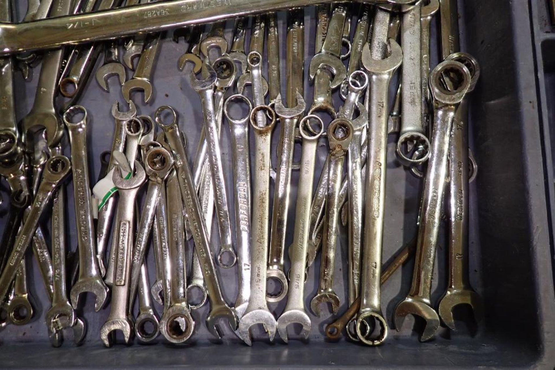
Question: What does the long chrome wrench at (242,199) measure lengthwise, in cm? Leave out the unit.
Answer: 19.6

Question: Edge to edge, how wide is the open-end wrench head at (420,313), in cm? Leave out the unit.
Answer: 3.7

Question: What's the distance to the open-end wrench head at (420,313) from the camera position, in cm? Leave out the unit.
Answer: 46.4

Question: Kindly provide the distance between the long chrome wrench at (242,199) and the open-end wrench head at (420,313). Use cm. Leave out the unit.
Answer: 16.7

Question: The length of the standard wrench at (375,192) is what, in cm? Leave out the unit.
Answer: 24.2

